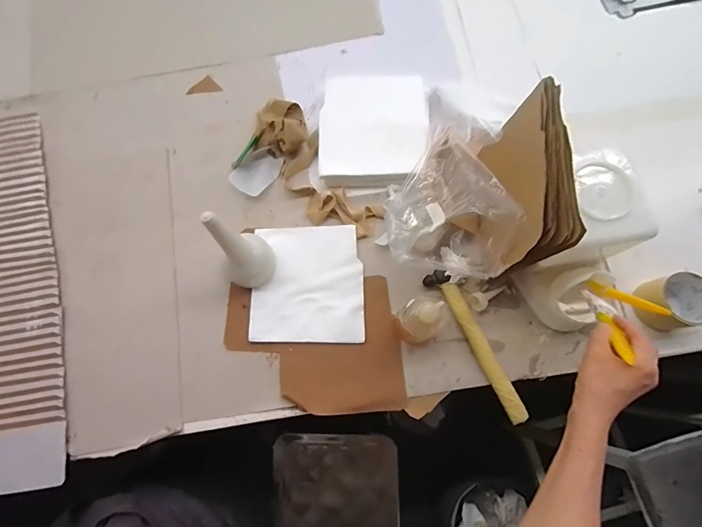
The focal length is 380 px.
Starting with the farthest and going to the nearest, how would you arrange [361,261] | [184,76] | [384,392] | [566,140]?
[184,76], [361,261], [384,392], [566,140]

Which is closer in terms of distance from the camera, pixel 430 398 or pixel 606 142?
pixel 430 398

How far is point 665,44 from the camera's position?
84.6 cm

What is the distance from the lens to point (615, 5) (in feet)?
2.868

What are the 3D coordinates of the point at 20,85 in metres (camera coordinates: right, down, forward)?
(-0.726, -0.388, 0.793)

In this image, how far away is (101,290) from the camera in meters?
0.641

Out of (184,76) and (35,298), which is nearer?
(35,298)

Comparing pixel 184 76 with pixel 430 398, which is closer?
pixel 430 398

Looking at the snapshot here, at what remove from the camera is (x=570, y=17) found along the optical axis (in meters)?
0.871

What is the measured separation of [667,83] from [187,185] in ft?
3.182

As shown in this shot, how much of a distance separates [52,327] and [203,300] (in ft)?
0.874

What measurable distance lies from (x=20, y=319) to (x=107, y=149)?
35.1cm

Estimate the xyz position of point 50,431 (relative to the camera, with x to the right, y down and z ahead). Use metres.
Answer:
(-0.545, 0.304, 0.629)

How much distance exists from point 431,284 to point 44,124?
0.821 metres

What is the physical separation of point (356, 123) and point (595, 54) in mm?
538

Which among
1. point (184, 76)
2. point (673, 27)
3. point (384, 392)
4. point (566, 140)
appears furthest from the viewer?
point (673, 27)

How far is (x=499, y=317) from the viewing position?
0.662 meters

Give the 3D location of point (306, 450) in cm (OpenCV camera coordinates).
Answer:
(-10.6, 43.6, 85.3)

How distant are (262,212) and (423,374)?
40.4 centimetres

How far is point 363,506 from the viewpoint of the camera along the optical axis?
2.649ft

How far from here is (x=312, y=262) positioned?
0.662 meters

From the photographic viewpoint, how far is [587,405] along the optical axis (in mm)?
432

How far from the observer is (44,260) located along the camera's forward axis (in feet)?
2.145
